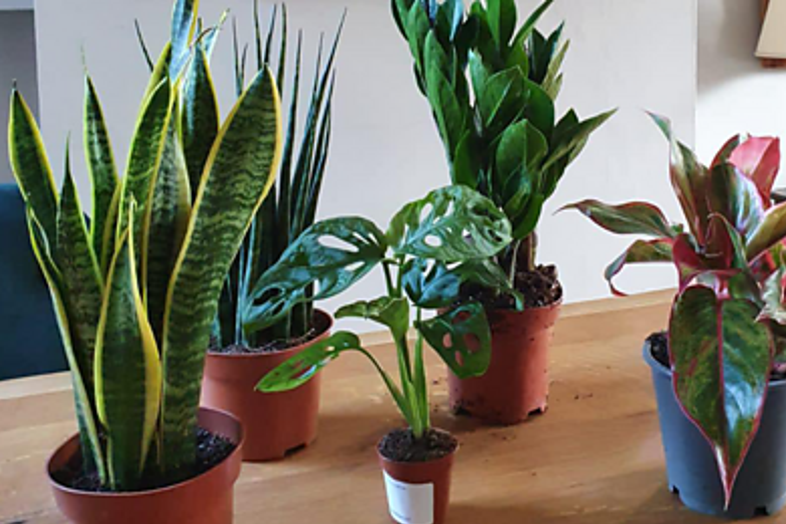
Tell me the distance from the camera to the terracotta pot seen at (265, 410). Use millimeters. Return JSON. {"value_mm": 1235}
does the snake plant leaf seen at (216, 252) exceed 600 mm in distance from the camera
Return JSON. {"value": true}
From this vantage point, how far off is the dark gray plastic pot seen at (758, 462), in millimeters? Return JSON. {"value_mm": 1103}
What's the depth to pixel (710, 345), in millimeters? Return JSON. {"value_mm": 1028}
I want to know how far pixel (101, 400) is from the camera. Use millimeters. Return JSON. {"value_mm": 993}
